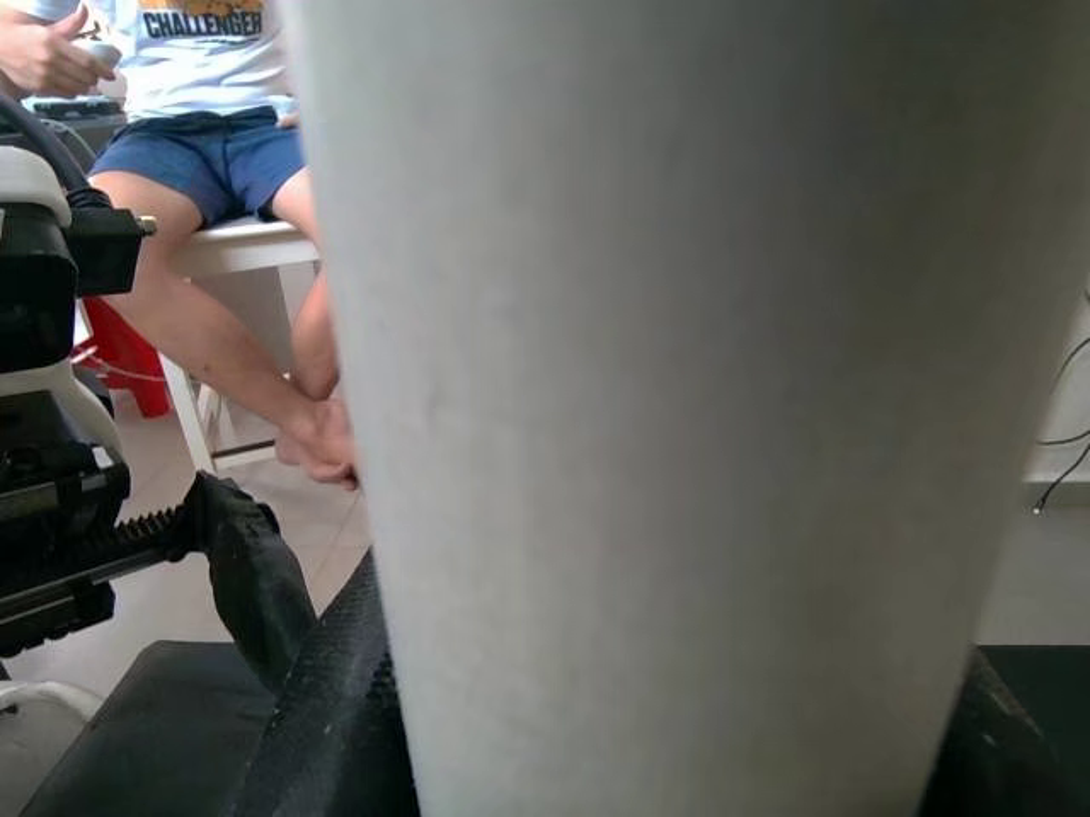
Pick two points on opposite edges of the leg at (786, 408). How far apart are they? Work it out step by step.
Real size ≈ 5.5 cm
Edge pixels: (349, 408), (1046, 408)
Size in pixels = 1046 - 349 = 697 px
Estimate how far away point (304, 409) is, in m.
1.00
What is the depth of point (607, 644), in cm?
5.5
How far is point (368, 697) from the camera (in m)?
0.06
